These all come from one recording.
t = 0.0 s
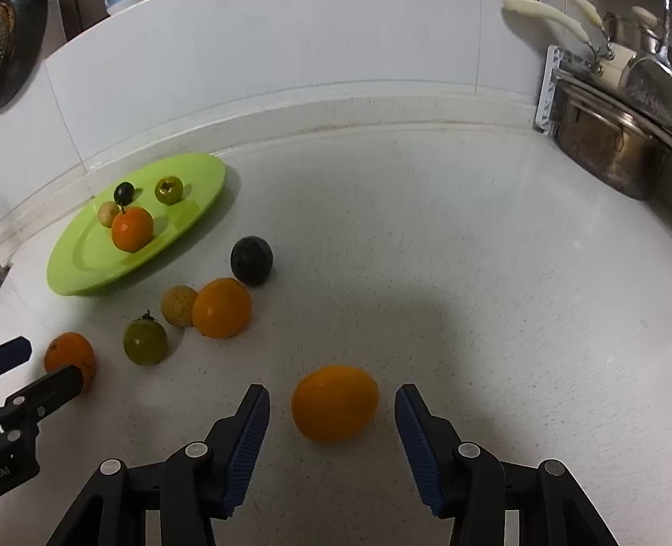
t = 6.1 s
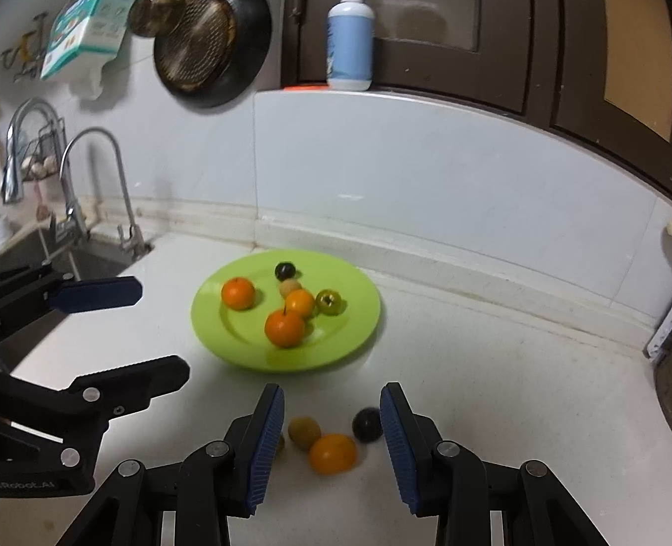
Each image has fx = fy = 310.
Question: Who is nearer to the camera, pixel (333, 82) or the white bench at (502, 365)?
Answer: the white bench at (502, 365)

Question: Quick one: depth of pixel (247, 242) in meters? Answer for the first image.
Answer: around 0.181 m

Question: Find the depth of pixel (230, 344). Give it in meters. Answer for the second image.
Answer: around 0.285 m

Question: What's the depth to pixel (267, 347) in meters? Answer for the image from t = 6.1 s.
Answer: around 0.295 m

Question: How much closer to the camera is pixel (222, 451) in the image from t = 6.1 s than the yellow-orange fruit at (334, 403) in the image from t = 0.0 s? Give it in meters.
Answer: 0.041 m

